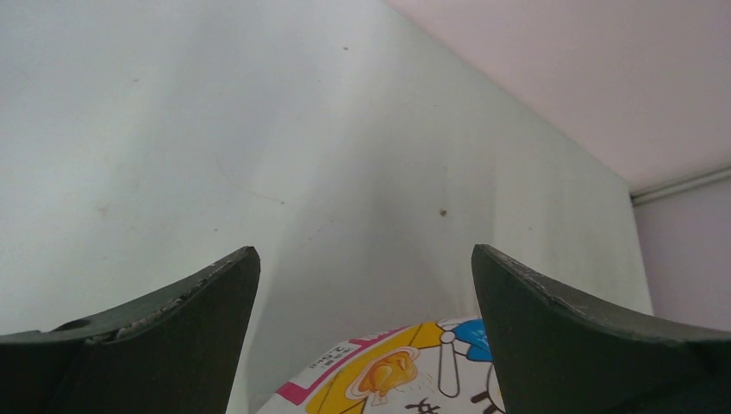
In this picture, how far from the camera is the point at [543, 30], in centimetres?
I'd estimate 60.0 centimetres.
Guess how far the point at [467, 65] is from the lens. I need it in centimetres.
Maybe 66.6 centimetres.
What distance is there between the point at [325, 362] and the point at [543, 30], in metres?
Looks like 0.605 metres.
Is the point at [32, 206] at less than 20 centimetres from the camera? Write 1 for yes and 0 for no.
0
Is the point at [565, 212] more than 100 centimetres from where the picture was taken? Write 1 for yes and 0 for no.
0
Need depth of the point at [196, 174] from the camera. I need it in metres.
That's 0.343 metres.
